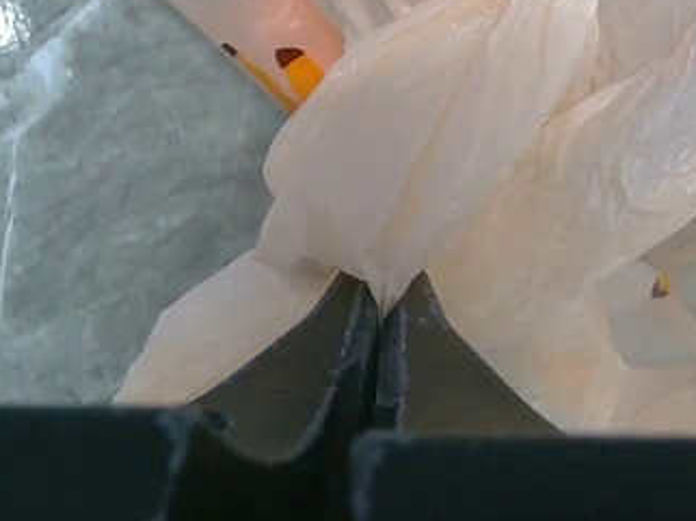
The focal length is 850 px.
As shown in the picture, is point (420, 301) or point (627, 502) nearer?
point (627, 502)

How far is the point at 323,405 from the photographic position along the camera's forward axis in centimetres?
8.4

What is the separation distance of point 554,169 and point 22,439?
0.402 ft

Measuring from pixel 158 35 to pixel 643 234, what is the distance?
0.602 feet

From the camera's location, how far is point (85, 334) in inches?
11.03

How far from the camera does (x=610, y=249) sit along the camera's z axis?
0.146m

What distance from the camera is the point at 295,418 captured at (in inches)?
3.14

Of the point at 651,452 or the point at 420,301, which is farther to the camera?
the point at 420,301

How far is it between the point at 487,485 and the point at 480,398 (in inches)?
2.06

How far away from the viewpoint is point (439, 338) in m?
0.104

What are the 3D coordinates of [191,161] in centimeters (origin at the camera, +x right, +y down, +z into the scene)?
(-5.1, -3.3, 28.2)

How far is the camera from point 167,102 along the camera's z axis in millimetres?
277

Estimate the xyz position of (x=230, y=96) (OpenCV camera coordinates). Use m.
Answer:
(-0.039, -0.055, 0.282)

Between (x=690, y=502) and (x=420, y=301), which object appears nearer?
(x=690, y=502)

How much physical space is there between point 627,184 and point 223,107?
17.0 cm

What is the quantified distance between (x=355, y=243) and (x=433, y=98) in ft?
0.086

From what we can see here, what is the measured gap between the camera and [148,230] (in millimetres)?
281

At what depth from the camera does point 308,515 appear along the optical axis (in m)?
0.053

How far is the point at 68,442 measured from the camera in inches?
1.40

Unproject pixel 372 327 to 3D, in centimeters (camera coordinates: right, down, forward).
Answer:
(0.3, 0.8, 11.1)
